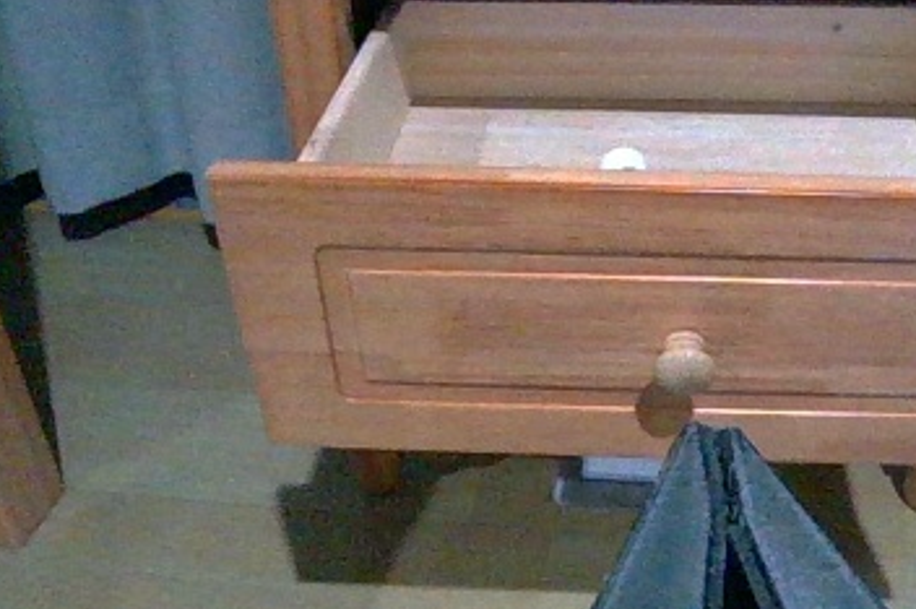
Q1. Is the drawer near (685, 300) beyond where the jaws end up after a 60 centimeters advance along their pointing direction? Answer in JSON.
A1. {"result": false}

